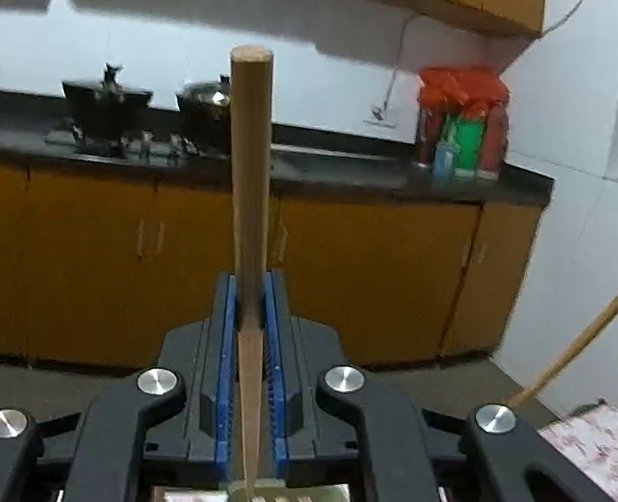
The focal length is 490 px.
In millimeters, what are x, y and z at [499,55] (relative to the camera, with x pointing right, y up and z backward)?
(966, 914, -2139)

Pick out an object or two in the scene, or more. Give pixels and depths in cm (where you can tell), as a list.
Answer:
- dark counter [331,164]
- flat wooden utensil handle [252,140]
- stove [105,147]: 135.6 cm

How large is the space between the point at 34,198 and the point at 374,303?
1.184 meters

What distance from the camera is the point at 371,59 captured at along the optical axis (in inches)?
79.18

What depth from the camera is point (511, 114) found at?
209.5 centimetres

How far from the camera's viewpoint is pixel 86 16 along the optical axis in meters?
1.546

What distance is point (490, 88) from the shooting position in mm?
2041

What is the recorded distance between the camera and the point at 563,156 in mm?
1819

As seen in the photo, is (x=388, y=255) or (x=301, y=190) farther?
(x=388, y=255)

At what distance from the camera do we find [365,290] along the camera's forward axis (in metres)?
1.717

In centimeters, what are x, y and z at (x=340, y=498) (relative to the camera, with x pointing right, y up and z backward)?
(2.8, -19.0, -33.9)

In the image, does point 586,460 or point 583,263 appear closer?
point 586,460

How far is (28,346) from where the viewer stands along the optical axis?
1.380 m

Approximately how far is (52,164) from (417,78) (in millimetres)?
1629

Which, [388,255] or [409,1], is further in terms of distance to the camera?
[409,1]

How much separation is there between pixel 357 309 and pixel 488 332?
717 mm

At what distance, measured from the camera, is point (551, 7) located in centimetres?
178.6

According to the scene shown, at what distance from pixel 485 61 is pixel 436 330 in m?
1.340
